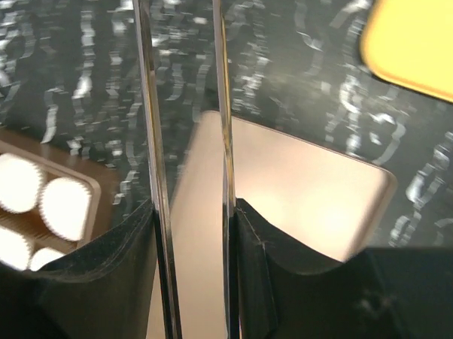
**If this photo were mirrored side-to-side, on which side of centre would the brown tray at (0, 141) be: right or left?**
right

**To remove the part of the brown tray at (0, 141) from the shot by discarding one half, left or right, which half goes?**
left

